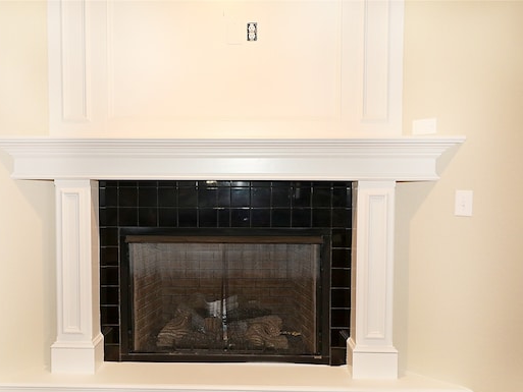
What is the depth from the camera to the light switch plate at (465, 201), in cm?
207.6
